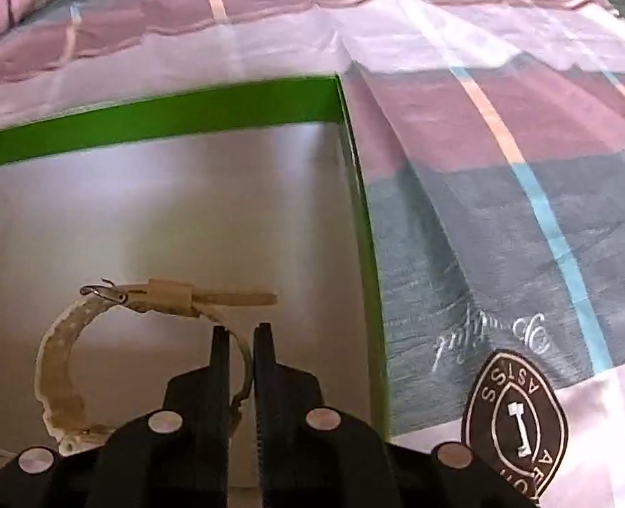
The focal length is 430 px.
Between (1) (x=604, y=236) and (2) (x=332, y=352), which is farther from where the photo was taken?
(1) (x=604, y=236)

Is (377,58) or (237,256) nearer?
(237,256)

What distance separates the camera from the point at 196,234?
25.3 centimetres

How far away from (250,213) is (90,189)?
122 millimetres

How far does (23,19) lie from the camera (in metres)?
0.50

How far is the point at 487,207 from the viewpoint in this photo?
0.840 feet

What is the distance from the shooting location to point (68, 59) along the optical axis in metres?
0.40

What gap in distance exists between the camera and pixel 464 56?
0.35m

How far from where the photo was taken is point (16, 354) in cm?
20.7

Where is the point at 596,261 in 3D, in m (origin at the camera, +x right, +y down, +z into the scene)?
(0.183, 0.007, 0.229)

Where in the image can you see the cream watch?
(61, 361)

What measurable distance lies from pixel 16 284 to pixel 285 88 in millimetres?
216

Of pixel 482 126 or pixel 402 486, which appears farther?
pixel 482 126

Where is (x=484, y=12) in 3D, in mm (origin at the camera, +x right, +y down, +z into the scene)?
(207, -264, 399)

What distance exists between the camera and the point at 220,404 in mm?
85

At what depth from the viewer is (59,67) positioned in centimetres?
39.5

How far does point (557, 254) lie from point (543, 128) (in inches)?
4.65

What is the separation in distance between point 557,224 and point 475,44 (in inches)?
8.09
